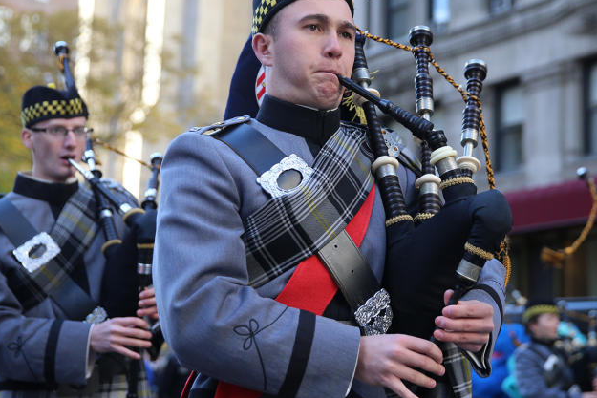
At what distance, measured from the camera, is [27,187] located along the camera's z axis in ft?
15.3

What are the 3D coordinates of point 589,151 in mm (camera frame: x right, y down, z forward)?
(4825, -790, 16908)

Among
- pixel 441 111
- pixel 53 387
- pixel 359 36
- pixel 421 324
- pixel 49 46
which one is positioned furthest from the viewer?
pixel 49 46

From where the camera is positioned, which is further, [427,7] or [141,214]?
[427,7]

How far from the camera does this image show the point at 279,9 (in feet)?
8.85

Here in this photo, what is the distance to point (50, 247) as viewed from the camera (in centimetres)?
443

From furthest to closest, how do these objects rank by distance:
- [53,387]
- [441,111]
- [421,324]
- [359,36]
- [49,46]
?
[49,46], [441,111], [53,387], [359,36], [421,324]

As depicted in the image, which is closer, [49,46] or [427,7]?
[427,7]

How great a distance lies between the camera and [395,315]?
251cm

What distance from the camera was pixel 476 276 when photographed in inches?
91.6

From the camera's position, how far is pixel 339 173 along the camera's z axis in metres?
2.59

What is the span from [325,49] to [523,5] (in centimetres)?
1604

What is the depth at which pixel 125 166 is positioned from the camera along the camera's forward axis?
35.2 metres

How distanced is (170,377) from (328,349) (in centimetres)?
988

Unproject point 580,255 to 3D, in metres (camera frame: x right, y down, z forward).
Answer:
(4.66, 0.93, 16.90)

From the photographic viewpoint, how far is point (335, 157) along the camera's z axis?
8.59 ft

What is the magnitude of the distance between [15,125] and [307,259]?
74.8 ft

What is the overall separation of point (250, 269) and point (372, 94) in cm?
57

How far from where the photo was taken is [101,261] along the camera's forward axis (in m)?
4.52

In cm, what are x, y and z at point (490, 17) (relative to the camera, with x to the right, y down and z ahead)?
(348, -329, 1854)

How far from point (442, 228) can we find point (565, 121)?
15.4 m

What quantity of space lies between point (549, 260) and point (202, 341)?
302 inches

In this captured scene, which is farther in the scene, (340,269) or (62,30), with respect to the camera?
(62,30)
